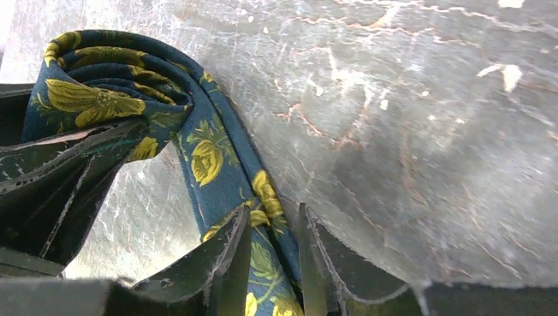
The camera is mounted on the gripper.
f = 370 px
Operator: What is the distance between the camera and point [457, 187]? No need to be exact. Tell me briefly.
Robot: Seen from the camera, point [457, 187] lies at a depth of 0.12m.
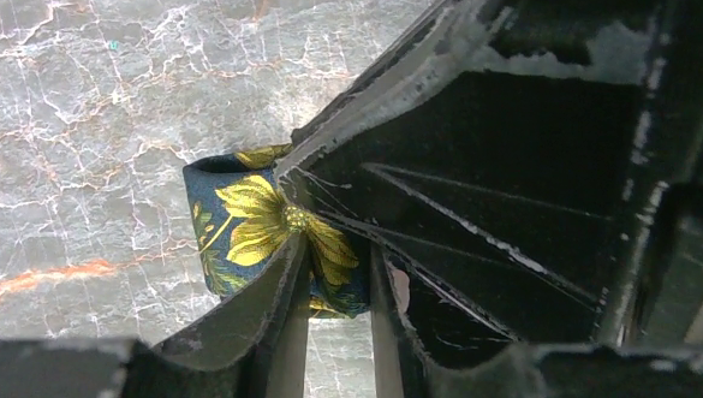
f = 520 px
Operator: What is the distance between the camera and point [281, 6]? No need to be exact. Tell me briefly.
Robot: Seen from the camera, point [281, 6] lies at a depth of 0.17m.
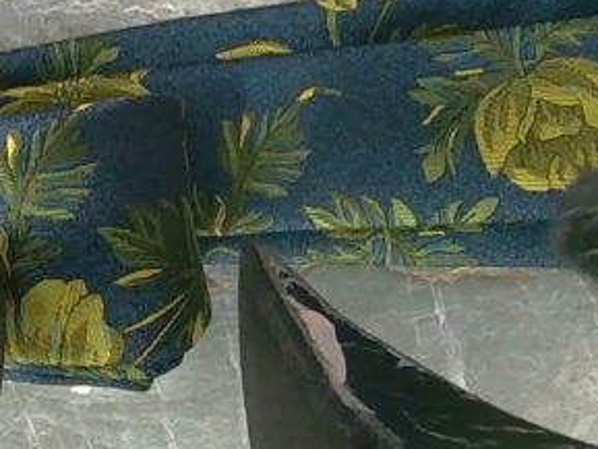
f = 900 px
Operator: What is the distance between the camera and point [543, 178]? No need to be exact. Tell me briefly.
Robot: Seen from the camera, point [543, 178] lies at a depth of 0.16m.
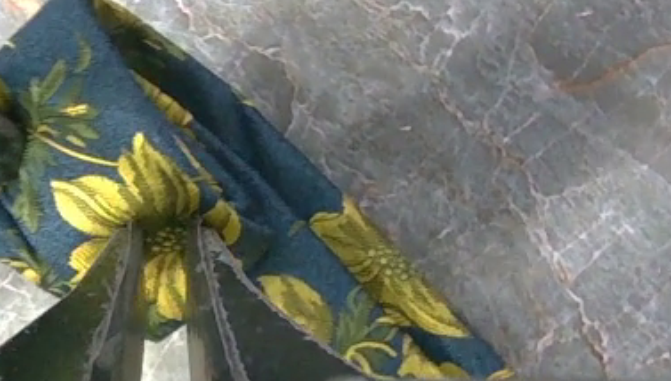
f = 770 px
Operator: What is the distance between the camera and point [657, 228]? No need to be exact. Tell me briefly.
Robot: Seen from the camera, point [657, 228] lies at a depth of 0.15m.
